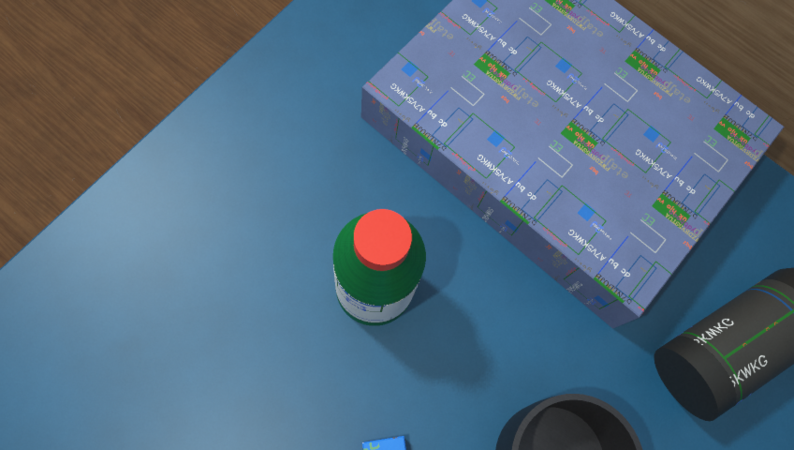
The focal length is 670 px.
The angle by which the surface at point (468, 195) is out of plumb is 0°.
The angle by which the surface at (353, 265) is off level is 61°.
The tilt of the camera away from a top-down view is 18°.
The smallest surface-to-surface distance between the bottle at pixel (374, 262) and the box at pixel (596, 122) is 63 millimetres.
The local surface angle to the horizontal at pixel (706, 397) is 90°.
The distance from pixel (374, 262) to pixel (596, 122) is 211 millimetres.
